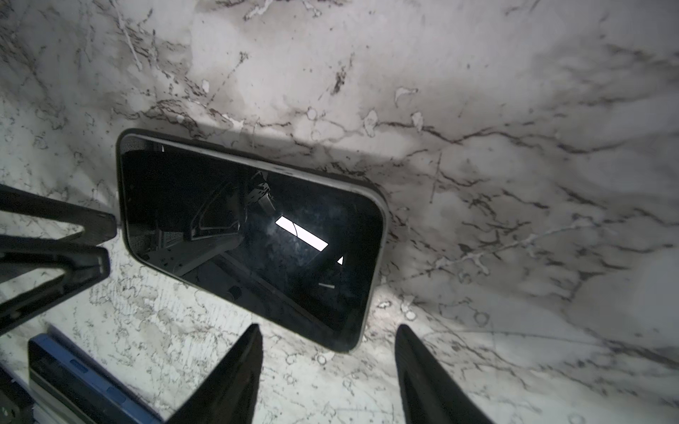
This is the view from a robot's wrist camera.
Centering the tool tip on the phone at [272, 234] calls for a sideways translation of 27 mm left.
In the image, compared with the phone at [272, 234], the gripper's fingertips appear lower.
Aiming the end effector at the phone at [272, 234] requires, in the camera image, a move up.
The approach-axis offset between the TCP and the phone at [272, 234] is 35 mm.
